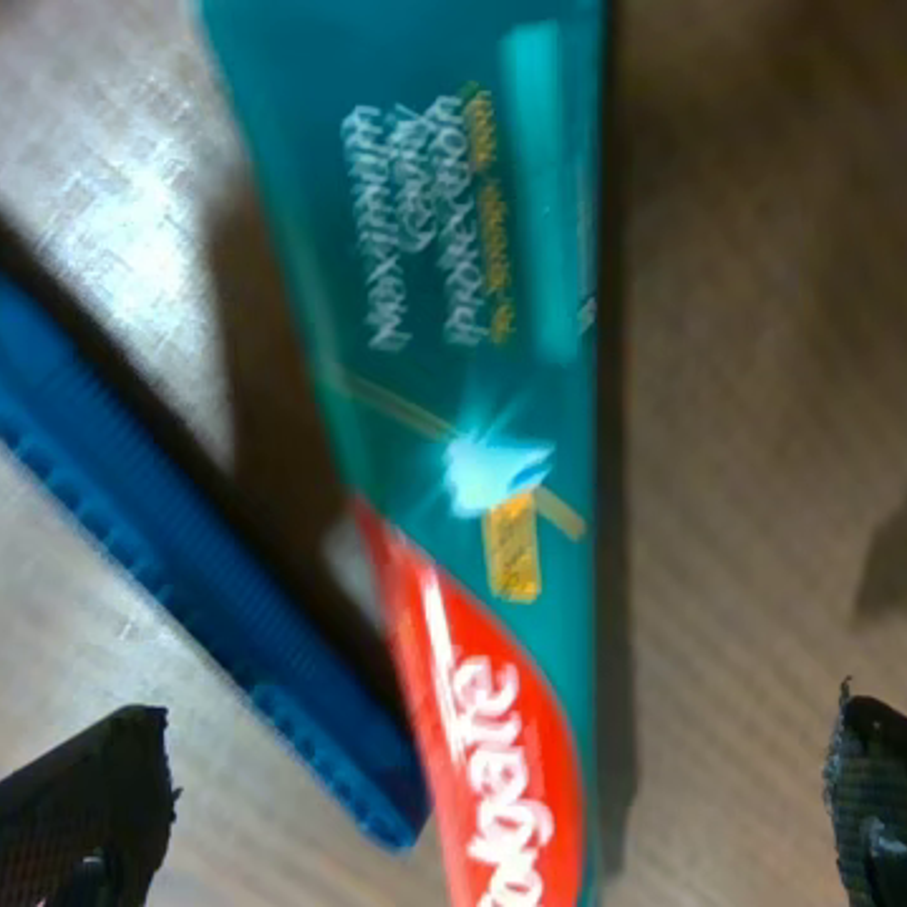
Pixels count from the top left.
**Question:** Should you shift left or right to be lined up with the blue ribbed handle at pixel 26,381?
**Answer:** left

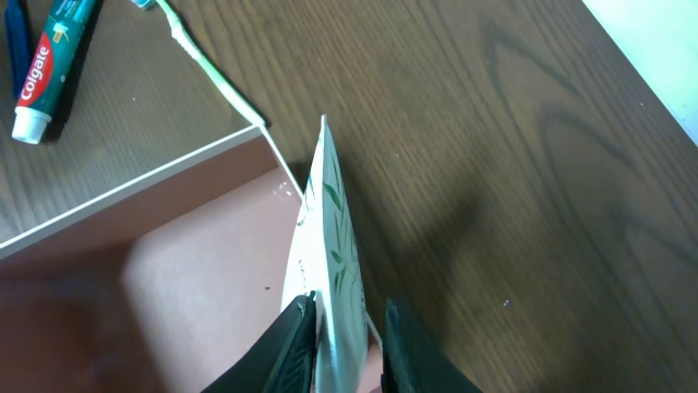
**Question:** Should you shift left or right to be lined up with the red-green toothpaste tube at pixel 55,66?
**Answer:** left

